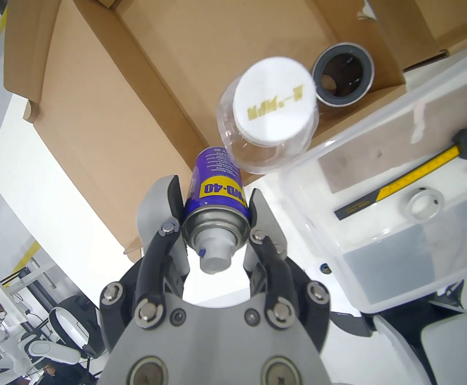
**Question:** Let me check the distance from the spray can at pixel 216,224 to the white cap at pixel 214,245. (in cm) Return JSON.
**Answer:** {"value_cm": 1.2}

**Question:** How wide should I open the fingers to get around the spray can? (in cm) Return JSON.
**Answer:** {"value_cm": 4.0}

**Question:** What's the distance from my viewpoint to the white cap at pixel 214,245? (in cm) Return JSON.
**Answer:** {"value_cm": 9.7}

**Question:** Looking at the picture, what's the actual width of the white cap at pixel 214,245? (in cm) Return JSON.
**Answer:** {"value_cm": 2.2}

